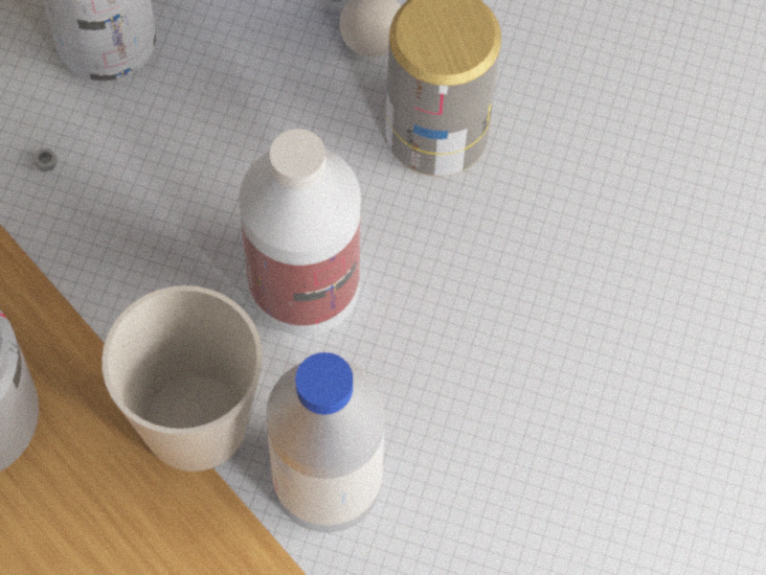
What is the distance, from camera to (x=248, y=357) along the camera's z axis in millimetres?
1126

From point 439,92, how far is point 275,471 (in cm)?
24.1

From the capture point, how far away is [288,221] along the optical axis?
3.579 ft

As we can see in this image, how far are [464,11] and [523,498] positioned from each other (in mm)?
289

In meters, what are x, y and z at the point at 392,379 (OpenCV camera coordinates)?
(0.006, 0.055, 1.198)

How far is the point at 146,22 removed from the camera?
1.25 m

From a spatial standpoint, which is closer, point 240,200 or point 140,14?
point 240,200

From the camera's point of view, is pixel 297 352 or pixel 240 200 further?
pixel 297 352

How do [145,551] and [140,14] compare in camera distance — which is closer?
[145,551]

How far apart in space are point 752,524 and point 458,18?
0.34m

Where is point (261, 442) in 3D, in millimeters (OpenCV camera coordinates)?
(-72, 92, 1180)

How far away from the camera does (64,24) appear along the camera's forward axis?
1221mm

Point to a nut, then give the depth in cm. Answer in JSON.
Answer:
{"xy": [43, 154], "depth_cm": 125.4}

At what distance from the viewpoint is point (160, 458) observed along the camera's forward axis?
1167 mm

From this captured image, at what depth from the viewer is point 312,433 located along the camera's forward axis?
104.2 cm

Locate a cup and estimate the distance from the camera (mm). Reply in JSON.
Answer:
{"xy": [185, 374], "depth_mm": 1188}

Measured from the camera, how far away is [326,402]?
1018mm

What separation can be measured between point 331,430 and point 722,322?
29.9cm

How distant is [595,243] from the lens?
123.8cm
